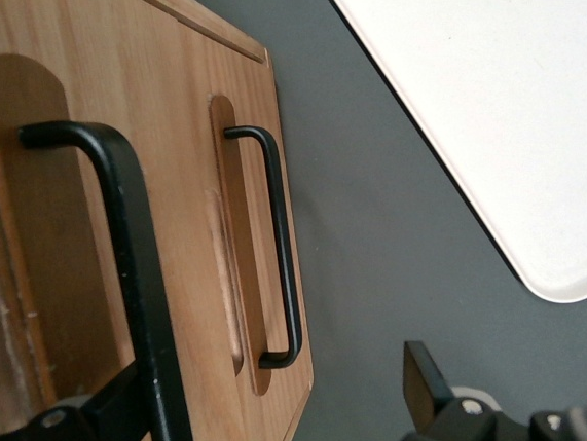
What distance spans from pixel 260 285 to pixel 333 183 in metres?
0.14

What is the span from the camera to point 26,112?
12.7 centimetres

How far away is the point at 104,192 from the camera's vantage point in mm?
123

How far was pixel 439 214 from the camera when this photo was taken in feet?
1.19

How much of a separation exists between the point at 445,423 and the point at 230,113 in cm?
22.8

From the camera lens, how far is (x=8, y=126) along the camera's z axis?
4.79 inches

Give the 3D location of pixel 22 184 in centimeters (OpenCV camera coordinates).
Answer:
(-8.4, -1.1, 12.4)

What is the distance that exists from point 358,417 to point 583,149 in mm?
339

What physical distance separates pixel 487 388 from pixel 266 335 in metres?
0.24

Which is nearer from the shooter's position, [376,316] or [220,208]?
[220,208]

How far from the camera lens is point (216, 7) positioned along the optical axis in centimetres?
38.0

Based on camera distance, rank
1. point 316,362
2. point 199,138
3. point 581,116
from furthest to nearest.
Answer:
point 316,362, point 581,116, point 199,138

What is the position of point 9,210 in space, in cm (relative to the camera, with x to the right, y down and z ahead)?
(-8.4, -0.3, 11.9)

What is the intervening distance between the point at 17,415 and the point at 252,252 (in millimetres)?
173

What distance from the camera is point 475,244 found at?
35.8 cm

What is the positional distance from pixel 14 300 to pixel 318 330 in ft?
1.09

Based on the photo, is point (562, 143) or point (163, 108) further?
point (562, 143)

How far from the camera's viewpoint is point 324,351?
42.3 centimetres

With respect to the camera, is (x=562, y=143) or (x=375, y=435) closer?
(x=562, y=143)

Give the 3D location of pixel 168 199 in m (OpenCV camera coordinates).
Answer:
(-0.062, -0.010, 0.199)

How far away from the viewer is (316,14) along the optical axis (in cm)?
35.8

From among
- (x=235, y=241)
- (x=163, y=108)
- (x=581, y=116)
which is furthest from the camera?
(x=581, y=116)

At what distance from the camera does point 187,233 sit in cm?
21.3
